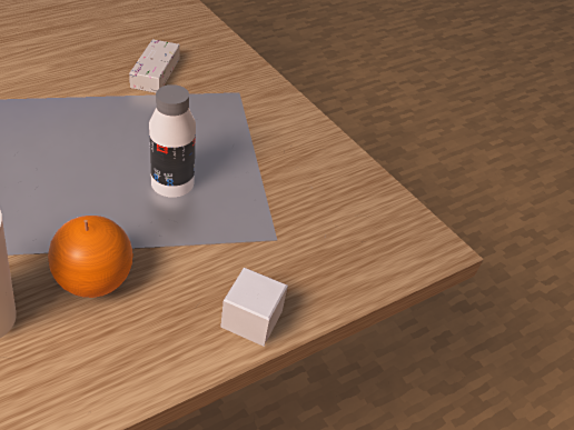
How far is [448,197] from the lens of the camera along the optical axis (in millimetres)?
1821

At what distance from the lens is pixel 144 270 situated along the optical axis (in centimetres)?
52.7

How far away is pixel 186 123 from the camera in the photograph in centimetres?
54.6

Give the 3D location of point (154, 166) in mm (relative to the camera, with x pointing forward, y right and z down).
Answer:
(576, -129, -48)

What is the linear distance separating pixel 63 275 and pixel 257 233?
0.189 meters

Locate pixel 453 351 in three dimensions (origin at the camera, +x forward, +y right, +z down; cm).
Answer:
(143.9, 37.4, 31.2)

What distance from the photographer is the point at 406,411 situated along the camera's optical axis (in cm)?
131.2

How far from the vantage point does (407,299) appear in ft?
1.834

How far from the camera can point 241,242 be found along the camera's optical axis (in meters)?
0.566

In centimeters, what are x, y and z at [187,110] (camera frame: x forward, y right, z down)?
(54.3, -9.0, -9.5)

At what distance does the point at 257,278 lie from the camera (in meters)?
0.489

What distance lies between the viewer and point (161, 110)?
0.533m

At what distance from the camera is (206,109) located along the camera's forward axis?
70.6 centimetres
